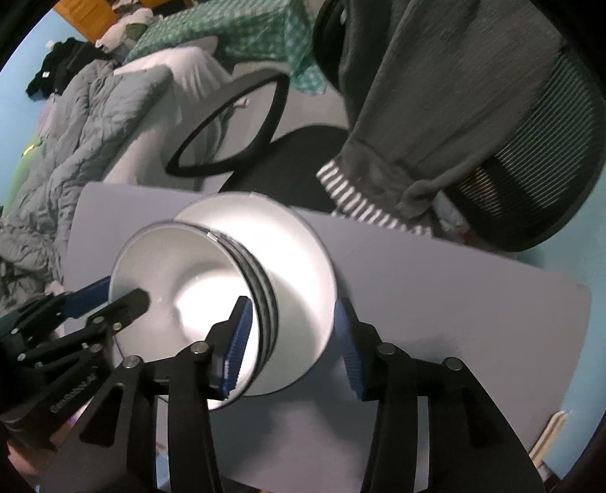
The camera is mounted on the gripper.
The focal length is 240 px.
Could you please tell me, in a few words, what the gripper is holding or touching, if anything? Apparently the stacked bowls
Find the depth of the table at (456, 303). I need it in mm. 192 millimeters
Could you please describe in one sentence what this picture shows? A wrist or gripper camera looks down on a grey table with white dishes, with a black mesh office chair and a bed behind it in a room with blue walls.
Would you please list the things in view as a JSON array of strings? ["stacked bowls", "plate", "grey table", "black mesh office chair", "dark grey garment with a striped edge", "grey quilt", "bed", "green checkered cloth", "black gripper jaws"]
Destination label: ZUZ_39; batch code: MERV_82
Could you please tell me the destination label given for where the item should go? ZUZ_39
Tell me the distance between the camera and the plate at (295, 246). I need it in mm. 176 millimeters
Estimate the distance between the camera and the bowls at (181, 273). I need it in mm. 165 millimeters
